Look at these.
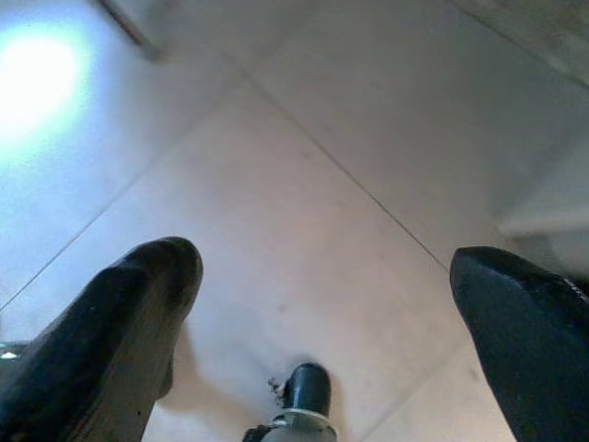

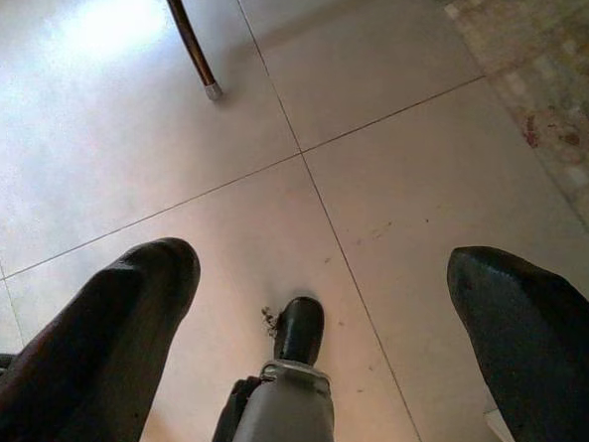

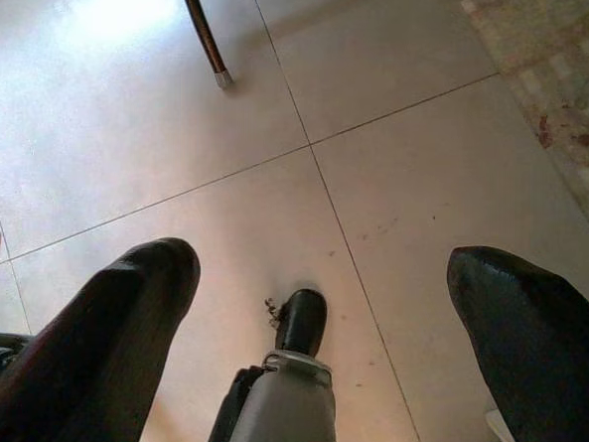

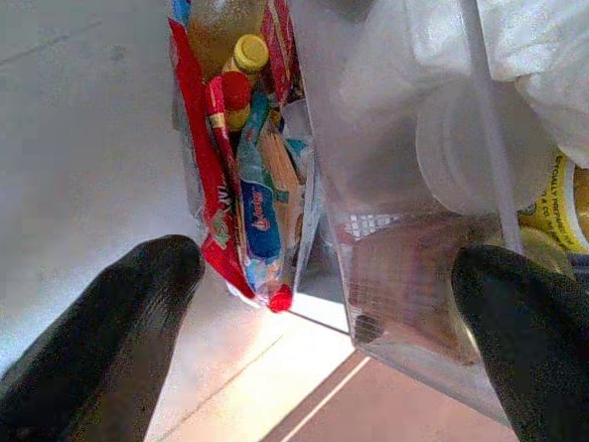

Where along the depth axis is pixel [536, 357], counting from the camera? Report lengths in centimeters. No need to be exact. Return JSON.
{"result_cm": 7}
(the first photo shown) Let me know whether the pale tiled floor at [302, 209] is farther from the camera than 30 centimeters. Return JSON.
{"result": true}
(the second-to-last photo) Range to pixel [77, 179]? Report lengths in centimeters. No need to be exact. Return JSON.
{"result_cm": 71}
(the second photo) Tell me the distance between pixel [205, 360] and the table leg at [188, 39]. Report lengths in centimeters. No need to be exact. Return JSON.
{"result_cm": 50}
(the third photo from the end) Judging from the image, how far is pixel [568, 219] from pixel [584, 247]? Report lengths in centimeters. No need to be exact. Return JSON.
{"result_cm": 5}
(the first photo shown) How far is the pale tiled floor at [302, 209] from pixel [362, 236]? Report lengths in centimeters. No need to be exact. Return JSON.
{"result_cm": 11}
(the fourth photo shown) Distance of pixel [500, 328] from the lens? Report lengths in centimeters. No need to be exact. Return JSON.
{"result_cm": 8}
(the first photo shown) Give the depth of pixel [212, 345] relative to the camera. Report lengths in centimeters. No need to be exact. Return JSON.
{"result_cm": 66}
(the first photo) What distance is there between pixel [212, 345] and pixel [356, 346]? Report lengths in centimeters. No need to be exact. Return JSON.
{"result_cm": 23}
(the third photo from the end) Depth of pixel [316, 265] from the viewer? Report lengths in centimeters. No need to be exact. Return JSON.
{"result_cm": 66}
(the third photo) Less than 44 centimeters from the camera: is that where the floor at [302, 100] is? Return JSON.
{"result": false}
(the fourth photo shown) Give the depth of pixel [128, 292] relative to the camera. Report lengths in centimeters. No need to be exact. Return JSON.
{"result_cm": 7}
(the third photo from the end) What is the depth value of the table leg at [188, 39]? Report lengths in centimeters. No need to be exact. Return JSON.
{"result_cm": 58}
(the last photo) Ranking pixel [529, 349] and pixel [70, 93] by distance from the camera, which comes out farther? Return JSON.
{"result": "pixel [70, 93]"}
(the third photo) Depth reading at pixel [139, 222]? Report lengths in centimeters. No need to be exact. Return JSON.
{"result_cm": 70}
